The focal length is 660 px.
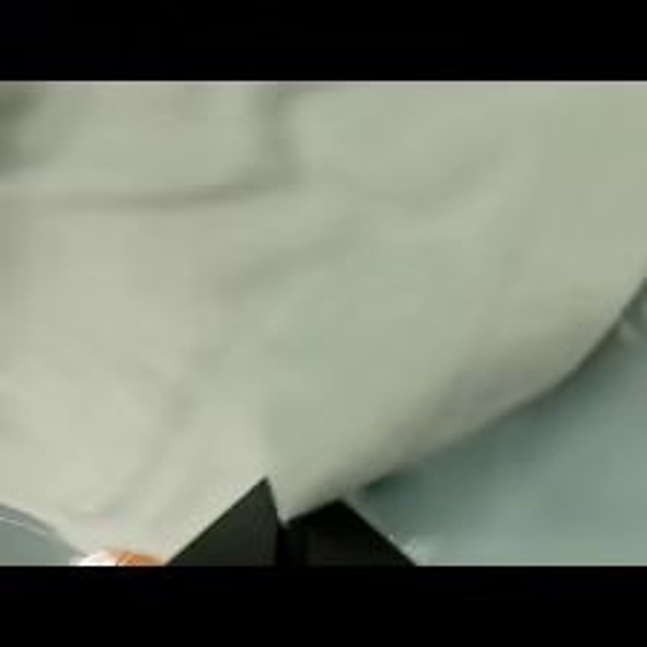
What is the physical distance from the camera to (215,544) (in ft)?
0.46
